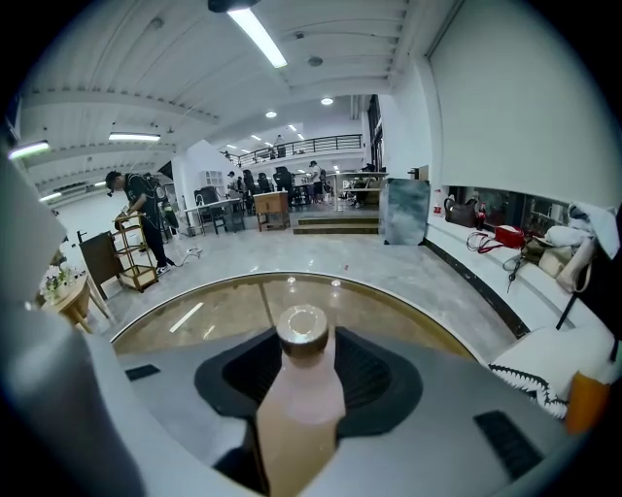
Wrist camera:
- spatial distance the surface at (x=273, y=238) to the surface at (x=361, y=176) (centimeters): 212
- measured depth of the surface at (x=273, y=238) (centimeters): 238
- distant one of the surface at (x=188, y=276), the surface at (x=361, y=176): surface at (x=361, y=176)
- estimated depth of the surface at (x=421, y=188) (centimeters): 137
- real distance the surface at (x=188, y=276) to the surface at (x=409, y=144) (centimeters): 341
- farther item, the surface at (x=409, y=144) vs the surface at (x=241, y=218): surface at (x=241, y=218)
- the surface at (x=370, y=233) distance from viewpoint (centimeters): 220
